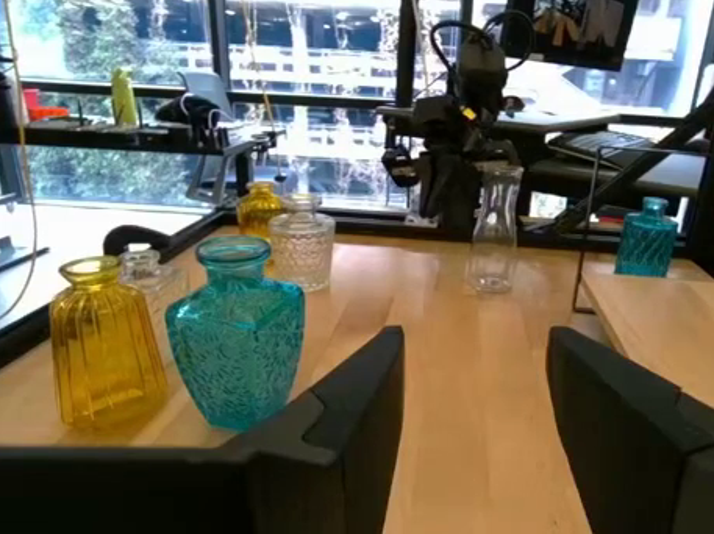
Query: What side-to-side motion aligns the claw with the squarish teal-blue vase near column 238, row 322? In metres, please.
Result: left: 0.129
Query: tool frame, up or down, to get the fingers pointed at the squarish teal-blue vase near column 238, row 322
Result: down
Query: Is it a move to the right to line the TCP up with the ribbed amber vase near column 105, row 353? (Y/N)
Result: N
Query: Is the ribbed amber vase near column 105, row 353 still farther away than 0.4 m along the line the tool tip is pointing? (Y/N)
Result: N
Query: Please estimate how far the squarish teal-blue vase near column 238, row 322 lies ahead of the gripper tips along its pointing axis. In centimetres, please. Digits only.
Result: 18.4
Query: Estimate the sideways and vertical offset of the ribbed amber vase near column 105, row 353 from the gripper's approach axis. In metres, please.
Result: left: 0.222, down: 0.116
